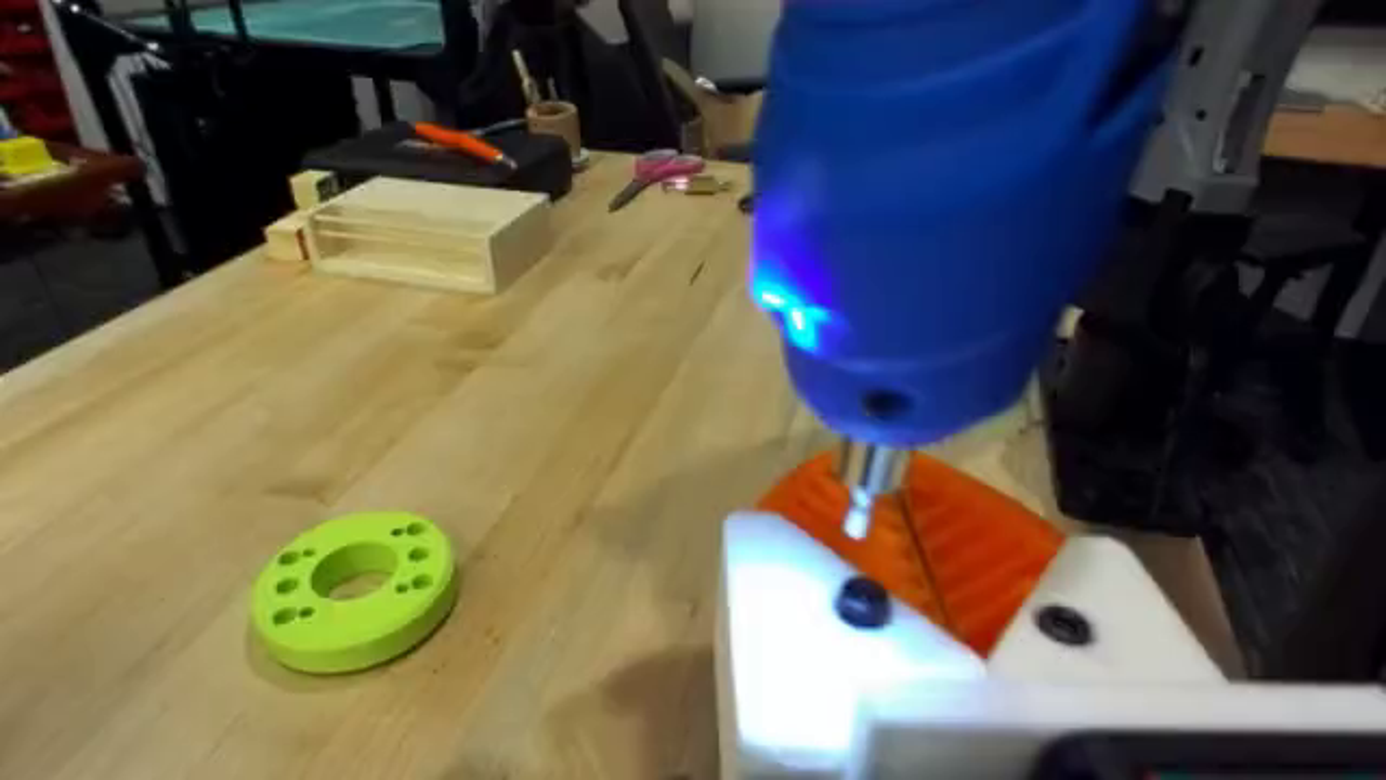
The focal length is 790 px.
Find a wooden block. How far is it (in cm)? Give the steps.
Location: (449, 237)
Edge pixels: (311, 222), (548, 247)
Apparent size = √((548 − 311)² + (247 − 222)²) = 238 px
Real size ≈ 20.6 cm
Depth = focal length × real size / apparent size = 790 × 20.6 / 238 = 68.4 cm
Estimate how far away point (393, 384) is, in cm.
53.9
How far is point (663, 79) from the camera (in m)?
1.449
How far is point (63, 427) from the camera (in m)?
0.497
